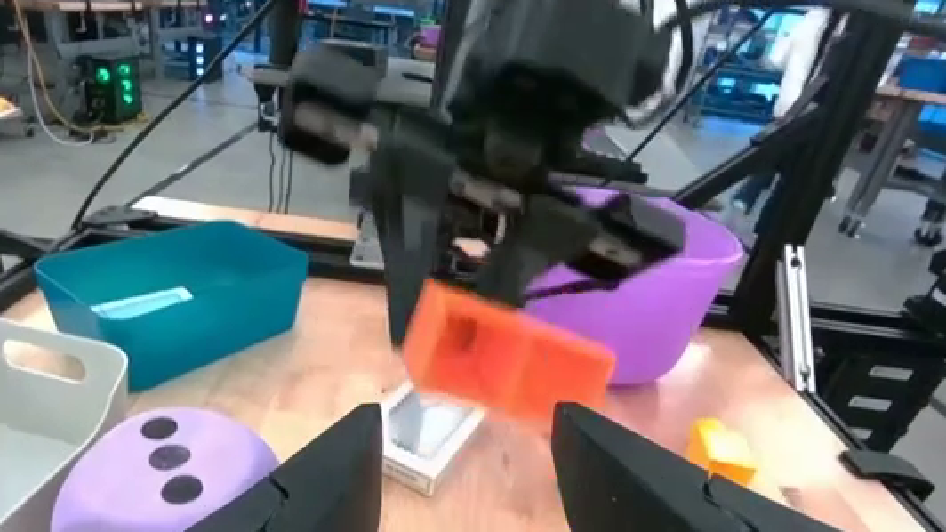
gripper advance to level with the orange block at (486,356) (mm) = 82
the orange block at (486,356) left/right of gripper = right
